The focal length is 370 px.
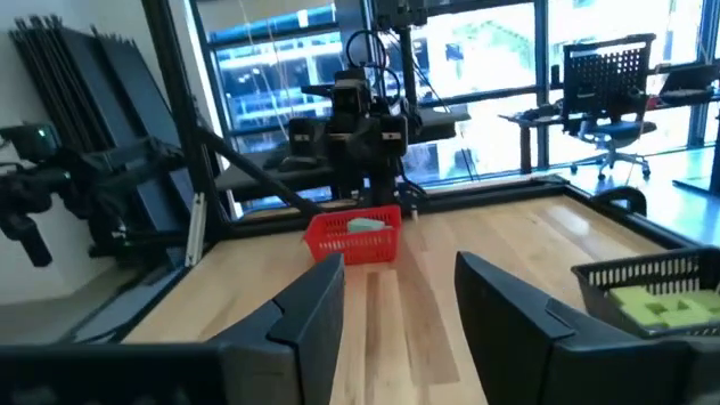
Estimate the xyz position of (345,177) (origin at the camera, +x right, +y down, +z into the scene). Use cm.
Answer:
(-3.8, -6.9, 101.5)

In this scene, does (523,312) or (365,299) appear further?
(365,299)

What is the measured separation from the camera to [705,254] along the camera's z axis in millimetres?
372

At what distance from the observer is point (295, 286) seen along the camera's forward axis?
81mm

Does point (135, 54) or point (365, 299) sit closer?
point (365, 299)

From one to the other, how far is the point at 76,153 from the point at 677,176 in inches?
161.26

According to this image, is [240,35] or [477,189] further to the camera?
[240,35]

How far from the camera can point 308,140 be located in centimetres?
57.6

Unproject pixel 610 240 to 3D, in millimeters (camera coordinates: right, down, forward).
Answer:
(375, 56, 539)

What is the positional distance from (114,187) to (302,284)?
91.8 cm

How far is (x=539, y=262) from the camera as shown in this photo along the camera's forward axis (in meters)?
0.510

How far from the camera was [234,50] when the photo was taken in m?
3.445

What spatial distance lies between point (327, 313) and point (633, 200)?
0.723m

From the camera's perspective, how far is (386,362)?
1.220ft

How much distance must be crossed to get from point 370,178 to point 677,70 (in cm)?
274.2

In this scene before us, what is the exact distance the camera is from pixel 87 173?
773 mm

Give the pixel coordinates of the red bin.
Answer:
(353,236)

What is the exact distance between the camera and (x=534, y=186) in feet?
2.536
